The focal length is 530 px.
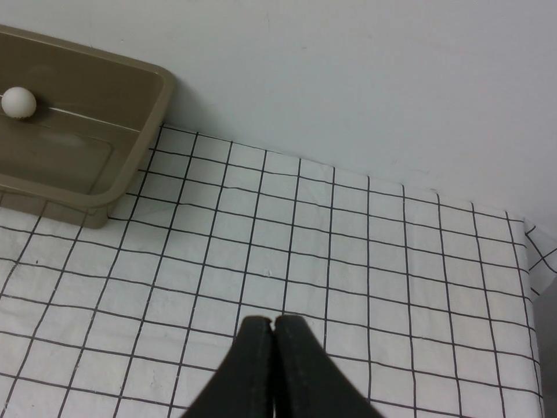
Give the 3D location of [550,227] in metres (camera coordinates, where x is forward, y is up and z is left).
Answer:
(0.735, -0.026, -0.369)

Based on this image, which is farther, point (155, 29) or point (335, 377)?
point (155, 29)

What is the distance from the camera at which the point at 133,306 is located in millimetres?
539

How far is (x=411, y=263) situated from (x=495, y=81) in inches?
8.81

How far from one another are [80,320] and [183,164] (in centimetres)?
24.1

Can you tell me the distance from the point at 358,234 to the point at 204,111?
25.4 cm

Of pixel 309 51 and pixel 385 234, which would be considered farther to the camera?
pixel 385 234

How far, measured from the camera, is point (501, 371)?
0.58 metres

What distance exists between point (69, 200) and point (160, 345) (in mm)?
168

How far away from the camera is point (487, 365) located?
0.58 m

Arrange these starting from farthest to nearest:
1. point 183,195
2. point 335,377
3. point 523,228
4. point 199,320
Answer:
point 523,228
point 183,195
point 199,320
point 335,377

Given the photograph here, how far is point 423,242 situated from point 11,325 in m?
0.48

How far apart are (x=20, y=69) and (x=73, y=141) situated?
0.11 metres

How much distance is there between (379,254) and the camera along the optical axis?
2.107ft

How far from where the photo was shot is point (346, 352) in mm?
553

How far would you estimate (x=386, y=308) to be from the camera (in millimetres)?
596

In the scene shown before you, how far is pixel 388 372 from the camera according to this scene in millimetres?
549

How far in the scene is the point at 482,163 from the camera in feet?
2.20

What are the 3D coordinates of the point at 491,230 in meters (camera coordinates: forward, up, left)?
(0.702, -0.028, -0.277)

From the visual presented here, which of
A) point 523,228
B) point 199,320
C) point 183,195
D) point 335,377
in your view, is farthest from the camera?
point 523,228

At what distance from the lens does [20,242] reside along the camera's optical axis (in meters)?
0.56

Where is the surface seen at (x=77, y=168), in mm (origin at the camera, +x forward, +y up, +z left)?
(640, 50, 247)

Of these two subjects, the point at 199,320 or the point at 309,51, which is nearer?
the point at 199,320
